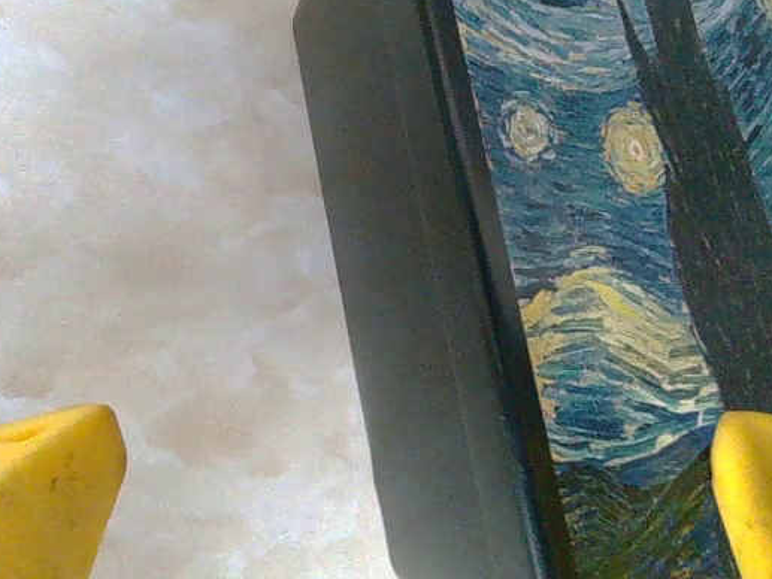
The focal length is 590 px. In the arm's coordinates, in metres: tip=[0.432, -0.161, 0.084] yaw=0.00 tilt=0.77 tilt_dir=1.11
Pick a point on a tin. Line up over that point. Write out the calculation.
Tin: pixel (420, 312)
Going straight down, the gripper lands at: (309, 406)
Offset right in the image ≈ 0.005 m
Offset up in the image ≈ 0.021 m
Image right, in the arm's axes = (cos(yaw), sin(yaw)) = (cos(0.00), sin(0.00)) = (1.000, 0.000)
Image up, in the arm's axes = (-sin(yaw), cos(yaw)) = (0.000, 1.000)
Move = offset right × image right + offset up × image up = 0.005 × (1.000, 0.000) + 0.021 × (0.000, 1.000) = (0.005, 0.021) m
Target = tip + move = (0.432, -0.161) + (0.005, 0.021) = (0.437, -0.140) m
Length of the move = √(0.005² + 0.021²) = 0.022 m
Lined up to begin with (within 0.02 m)? 0.022 ≥ 0.02, so no
